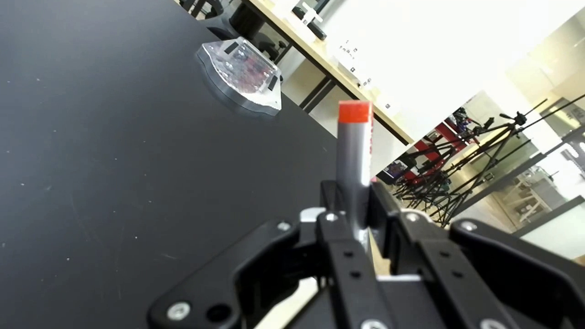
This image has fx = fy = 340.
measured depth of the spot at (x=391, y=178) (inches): 130
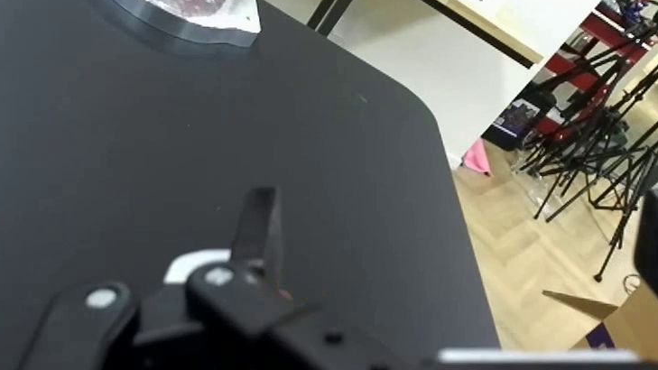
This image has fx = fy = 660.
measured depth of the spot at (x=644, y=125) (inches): 137
